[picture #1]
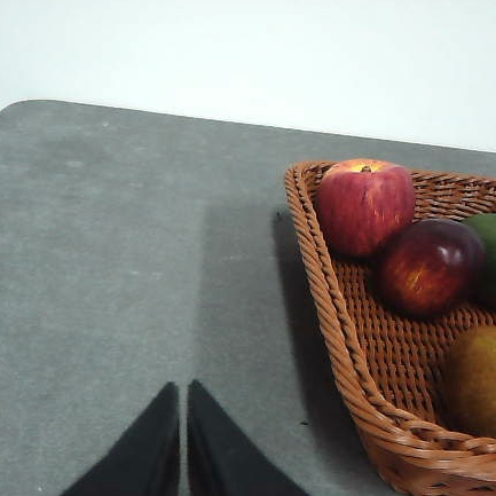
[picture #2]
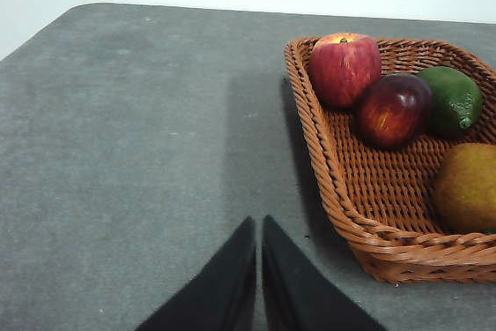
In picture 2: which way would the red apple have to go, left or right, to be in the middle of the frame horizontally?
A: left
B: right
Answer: A: left
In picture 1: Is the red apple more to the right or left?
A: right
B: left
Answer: A: right
